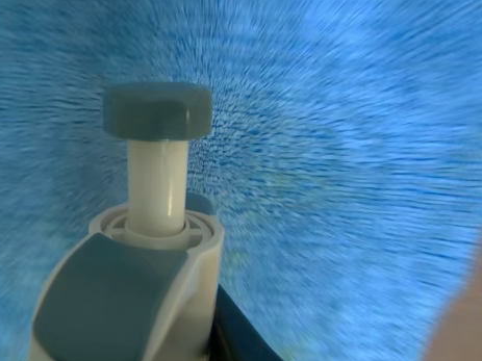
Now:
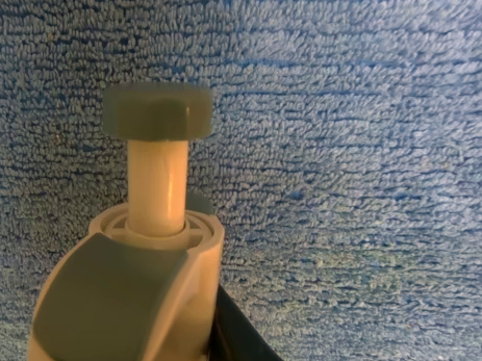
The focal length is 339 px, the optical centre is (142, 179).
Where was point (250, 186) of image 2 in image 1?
[223, 123]
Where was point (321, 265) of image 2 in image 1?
[268, 183]
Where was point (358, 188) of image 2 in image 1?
[294, 128]
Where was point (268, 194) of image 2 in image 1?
[235, 129]
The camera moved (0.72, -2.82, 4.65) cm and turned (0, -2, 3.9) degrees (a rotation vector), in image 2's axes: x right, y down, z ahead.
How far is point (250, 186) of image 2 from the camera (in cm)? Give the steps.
In image 1: (223, 123)
Lens distortion: small
With the camera's turn undone = (223, 123) rotated by (0, 2, -3.9) degrees = (232, 117)
Disparity in y = 117 - 186 = -69 px
Pixels from centre = 117 - 179 = -62 px
Depth = (focal length * move down - pixels from centre * move ahead) / disparity = (339 * (-2.82) - (-62) * 4.65) / (-69) = (-955.98 - (-288.3)) / (-69) = -667.68 / (-69) = 9.7 cm
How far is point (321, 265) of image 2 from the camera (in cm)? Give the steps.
In image 1: (268, 183)
Lens distortion: small
With the camera's turn undone = (268, 183) rotated by (0, 2, -3.9) degrees = (282, 174)
Disparity in y = 174 - 265 = -91 px
Pixels from centre = 174 - 179 = -5 px
Depth = (focal length * move down - pixels from centre * move ahead) / disparity = (339 * (-2.82) - (-5) * 4.65) / (-91) = (-955.98 - (-23.25)) / (-91) = -932.73 / (-91) = 10.2 cm
